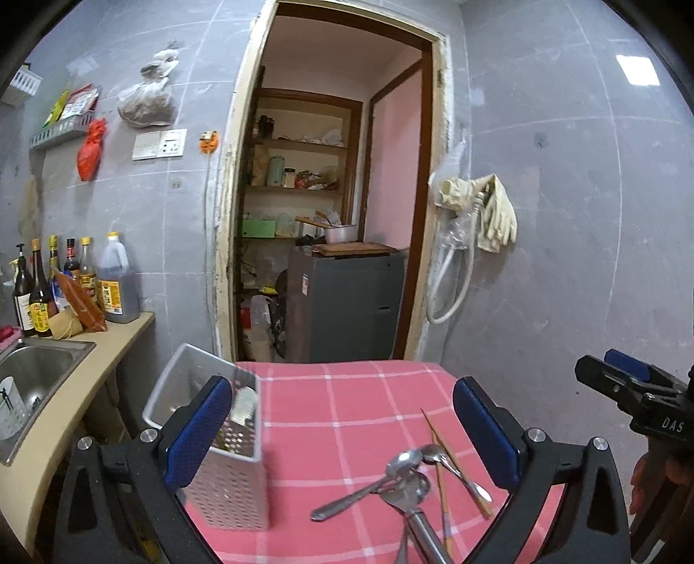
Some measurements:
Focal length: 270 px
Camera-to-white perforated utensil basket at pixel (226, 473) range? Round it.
approx. 0.15m

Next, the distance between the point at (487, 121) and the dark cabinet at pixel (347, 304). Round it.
approx. 1.03m

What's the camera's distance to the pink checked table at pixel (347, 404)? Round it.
approx. 0.41m

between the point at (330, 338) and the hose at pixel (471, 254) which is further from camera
the point at (330, 338)

